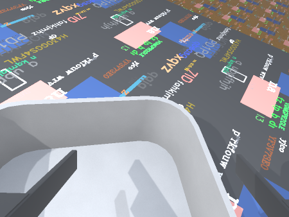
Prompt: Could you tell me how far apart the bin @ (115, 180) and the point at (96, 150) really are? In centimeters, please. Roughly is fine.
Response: 4 centimeters

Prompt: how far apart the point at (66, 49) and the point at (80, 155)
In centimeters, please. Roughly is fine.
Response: 17 centimeters

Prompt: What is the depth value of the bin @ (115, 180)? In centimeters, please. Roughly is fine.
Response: 21 centimeters

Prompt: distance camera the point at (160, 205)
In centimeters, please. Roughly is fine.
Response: 20 centimeters

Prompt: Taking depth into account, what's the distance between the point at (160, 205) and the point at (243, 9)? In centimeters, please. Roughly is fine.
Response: 260 centimeters

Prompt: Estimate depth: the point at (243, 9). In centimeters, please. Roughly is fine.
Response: 234 centimeters

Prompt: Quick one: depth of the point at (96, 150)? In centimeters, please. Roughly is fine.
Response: 23 centimeters

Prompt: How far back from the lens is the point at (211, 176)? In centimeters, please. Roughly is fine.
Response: 16 centimeters

